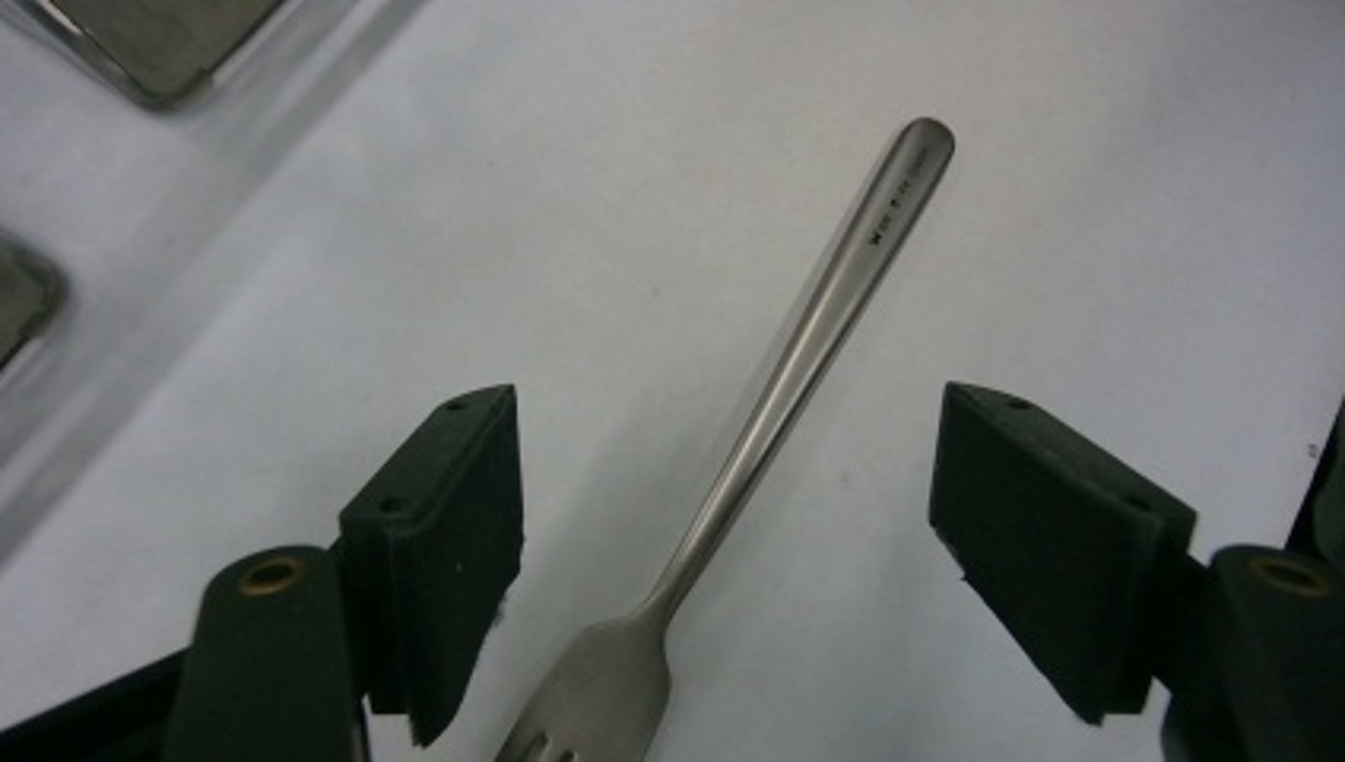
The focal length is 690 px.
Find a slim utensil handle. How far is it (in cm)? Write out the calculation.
Position in the image: (911, 166)
Edge pixels: (663, 620), (936, 122)
Size in the image = √((936 - 663)² + (620 - 122)²) = 568 px
Real size ≈ 12.9 cm
Depth = focal length × real size / size in the image = 690 × 12.9 / 568 = 15.7 cm
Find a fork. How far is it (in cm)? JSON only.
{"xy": [591, 719], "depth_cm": 12.9}
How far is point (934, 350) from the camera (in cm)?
15.2
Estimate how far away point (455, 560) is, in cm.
7.2
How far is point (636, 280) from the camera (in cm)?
15.1
